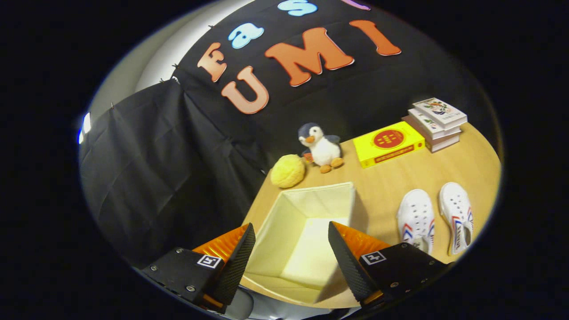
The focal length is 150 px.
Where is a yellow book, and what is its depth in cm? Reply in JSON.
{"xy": [388, 143], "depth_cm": 44.0}
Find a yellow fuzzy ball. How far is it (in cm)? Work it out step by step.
Position in the image: (288, 171)
Endpoints: (270, 172), (306, 172)
Apparent size = 306 - 270 = 36 px
Real size ~ 15.3 cm
Depth = focal length * real size / apparent size = 150 * 15.3 / 36 = 63.8 cm
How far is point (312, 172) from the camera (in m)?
0.653
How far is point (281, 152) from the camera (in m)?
1.006
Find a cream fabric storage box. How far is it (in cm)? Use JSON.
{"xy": [311, 202], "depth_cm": 34.0}
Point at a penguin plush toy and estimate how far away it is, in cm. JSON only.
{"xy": [321, 147], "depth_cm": 56.0}
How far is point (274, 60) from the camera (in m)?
0.551
